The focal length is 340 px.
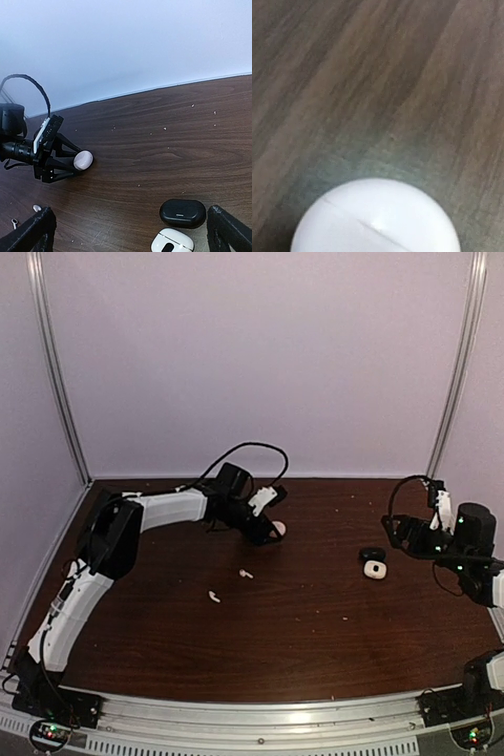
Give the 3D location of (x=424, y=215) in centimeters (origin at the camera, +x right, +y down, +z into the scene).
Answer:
(1.3, 2.5, 9.0)

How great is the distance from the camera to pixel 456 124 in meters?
0.122

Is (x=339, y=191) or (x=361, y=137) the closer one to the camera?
(x=339, y=191)

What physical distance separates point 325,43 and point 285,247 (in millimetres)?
78

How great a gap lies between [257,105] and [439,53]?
0.242 feet

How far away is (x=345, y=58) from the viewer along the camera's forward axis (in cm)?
12.8

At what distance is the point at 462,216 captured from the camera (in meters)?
0.110

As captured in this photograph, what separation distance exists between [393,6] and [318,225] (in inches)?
3.78

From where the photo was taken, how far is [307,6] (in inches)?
5.35

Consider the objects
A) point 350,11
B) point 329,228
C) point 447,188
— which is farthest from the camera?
point 350,11

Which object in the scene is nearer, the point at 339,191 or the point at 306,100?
the point at 339,191

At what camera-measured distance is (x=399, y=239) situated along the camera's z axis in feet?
0.283

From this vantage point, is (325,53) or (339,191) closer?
(339,191)

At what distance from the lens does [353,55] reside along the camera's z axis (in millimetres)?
129

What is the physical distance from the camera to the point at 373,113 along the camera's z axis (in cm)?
12.1

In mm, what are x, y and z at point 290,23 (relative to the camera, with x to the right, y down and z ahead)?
(-37, -42, 132)

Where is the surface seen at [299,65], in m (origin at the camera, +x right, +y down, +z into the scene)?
(-0.030, -0.023, 0.126)

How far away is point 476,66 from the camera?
5.15 inches

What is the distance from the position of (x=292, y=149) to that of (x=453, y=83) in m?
0.065

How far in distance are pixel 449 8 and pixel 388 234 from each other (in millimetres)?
101

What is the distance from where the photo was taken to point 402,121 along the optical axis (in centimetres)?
12.1

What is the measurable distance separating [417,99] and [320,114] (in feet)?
0.118

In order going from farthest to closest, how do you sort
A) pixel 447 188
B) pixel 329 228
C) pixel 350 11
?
pixel 350 11 > pixel 447 188 > pixel 329 228
